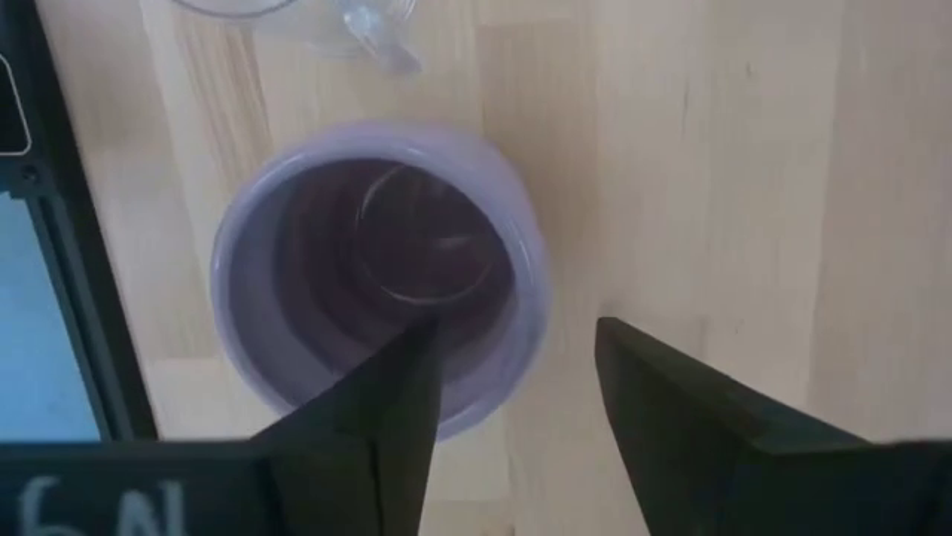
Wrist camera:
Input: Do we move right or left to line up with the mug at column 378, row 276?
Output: left
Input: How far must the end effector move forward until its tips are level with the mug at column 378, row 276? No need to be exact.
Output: about 10 cm
